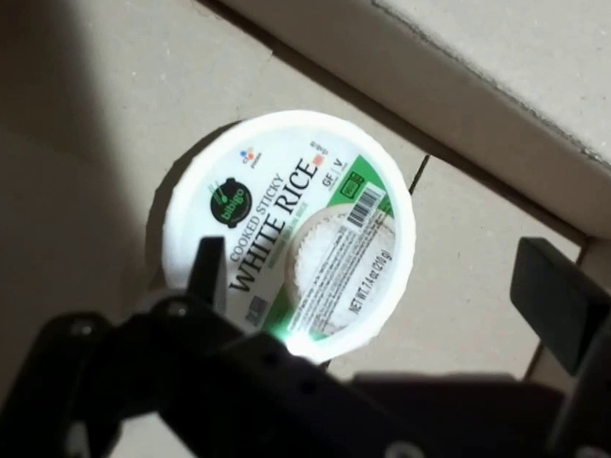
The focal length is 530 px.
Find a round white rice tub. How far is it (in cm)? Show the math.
Pixel: (300, 226)
Edges: (177, 161), (405, 284)
Size in pixels = √((405 − 177)² + (284 − 161)²) = 259 px
True size ≈ 14.3 cm
Distance = focal length × true size / size in pixels = 530 × 14.3 / 259 = 29.3 cm
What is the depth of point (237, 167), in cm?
27.1
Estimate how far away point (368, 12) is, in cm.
23.4
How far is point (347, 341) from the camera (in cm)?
29.3
